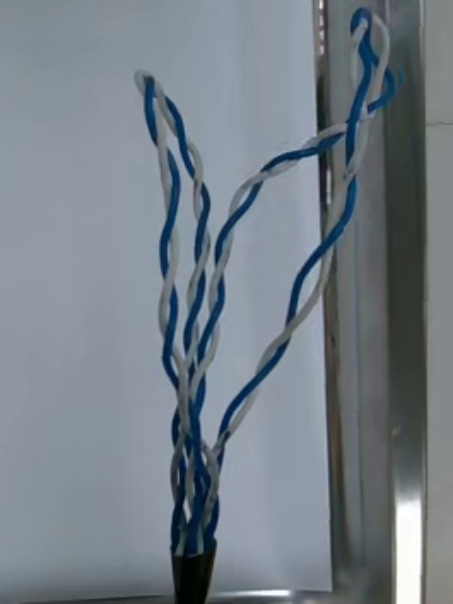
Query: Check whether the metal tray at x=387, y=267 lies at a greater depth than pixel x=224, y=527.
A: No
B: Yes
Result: A: No
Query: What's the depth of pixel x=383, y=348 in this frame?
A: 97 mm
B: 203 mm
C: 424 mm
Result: B: 203 mm
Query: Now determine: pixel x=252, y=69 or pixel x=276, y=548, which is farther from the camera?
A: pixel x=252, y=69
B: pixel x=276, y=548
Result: B: pixel x=276, y=548
